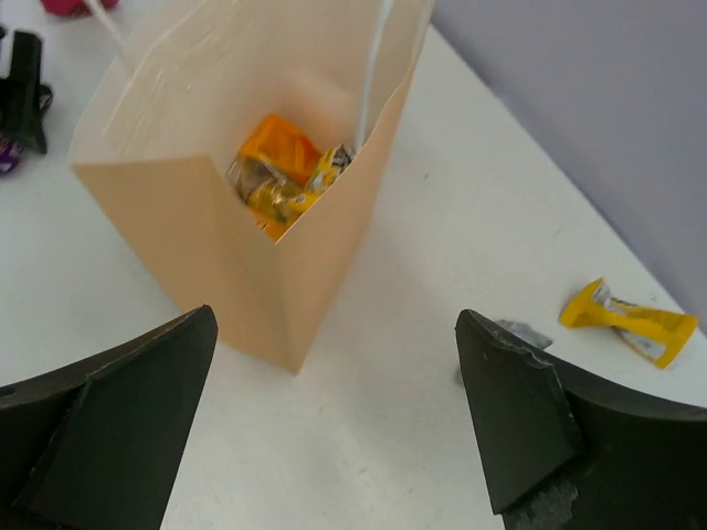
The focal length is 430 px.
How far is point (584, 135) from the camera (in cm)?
52.4
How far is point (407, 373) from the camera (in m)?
0.434
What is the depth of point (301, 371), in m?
0.423
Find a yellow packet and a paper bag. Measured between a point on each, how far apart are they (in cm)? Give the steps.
Yellow packet: pixel (656, 331), depth ≈ 44.5 cm
Paper bag: pixel (194, 77), depth ≈ 28.0 cm
Offset in the image plane ≈ 45.9 cm
Depth offset = 44.5 - 28.0 = 16.5 cm
Distance = sqrt(offset in the image plane^2 + depth offset^2) = sqrt(45.9^2 + 16.5^2) = 48.8 cm
